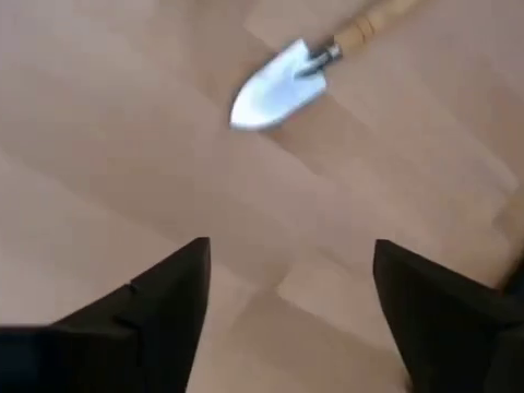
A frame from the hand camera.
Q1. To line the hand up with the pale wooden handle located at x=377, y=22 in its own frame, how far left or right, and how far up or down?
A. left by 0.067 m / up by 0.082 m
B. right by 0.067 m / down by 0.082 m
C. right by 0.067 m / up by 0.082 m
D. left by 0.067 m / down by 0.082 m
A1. C

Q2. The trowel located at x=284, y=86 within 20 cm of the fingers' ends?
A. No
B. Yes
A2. B

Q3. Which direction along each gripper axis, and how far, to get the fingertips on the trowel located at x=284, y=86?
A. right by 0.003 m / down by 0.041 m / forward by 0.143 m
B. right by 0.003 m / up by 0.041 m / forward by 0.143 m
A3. B

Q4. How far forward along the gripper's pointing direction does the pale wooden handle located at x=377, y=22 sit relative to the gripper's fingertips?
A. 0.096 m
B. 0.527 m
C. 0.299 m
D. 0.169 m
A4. D

